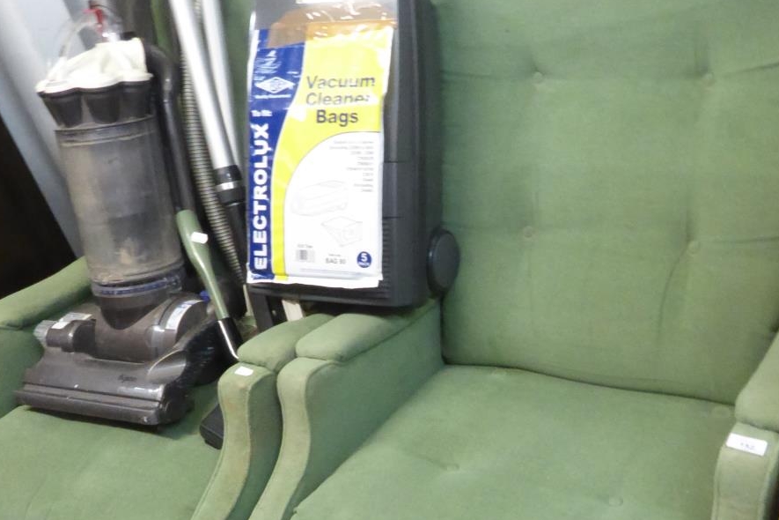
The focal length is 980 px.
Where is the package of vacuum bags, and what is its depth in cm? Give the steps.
Position in the image: (319, 153)
Endpoints: (311, 283), (324, 24)
Apparent span = √((324 − 311)² + (283 − 24)²) = 259 px
Physical span ≈ 33.0 cm
Depth = focal length × physical span / apparent span = 980 × 33.0 / 259 = 124.9 cm
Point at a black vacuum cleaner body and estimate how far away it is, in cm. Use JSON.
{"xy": [342, 128], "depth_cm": 121.7}
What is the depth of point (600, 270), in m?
1.266
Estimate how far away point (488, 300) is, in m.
1.354
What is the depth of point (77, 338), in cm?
148.7
